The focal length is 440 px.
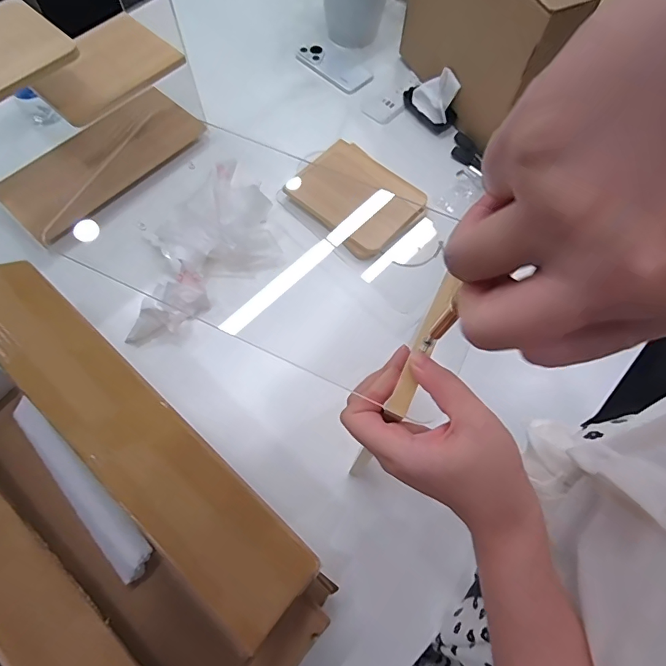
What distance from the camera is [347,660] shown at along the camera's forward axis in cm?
47.0

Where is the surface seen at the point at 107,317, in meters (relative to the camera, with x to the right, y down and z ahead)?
(-0.330, -0.023, 0.643)

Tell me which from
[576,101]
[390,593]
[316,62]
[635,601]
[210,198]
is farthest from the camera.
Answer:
[316,62]

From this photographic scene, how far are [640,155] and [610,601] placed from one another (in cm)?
24.4

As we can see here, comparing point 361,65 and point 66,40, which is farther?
point 361,65

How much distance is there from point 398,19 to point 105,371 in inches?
36.00

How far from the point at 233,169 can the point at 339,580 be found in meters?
0.615

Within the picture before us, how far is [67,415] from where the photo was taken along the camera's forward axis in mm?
429

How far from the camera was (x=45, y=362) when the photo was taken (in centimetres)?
45.5

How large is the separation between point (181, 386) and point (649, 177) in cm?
55.9

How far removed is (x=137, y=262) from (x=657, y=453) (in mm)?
650

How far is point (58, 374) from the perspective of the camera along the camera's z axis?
1.487 ft

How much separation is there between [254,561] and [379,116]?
73.6 centimetres

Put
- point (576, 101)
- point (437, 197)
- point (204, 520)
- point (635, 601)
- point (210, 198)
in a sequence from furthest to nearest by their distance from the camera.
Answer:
point (437, 197)
point (210, 198)
point (204, 520)
point (635, 601)
point (576, 101)

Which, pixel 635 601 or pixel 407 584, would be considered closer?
pixel 635 601

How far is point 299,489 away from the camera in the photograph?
0.551 metres

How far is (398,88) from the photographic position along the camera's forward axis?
0.818m

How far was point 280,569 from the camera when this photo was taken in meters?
0.403

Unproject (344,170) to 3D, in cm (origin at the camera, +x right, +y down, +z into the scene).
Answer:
(1.9, -26.5, 72.0)

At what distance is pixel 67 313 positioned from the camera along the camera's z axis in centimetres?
50.5

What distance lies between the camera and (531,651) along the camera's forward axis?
24.2 centimetres

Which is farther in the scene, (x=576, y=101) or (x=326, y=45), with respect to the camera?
(x=326, y=45)

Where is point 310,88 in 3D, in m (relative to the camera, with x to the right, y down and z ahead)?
(-0.042, -0.461, 0.829)
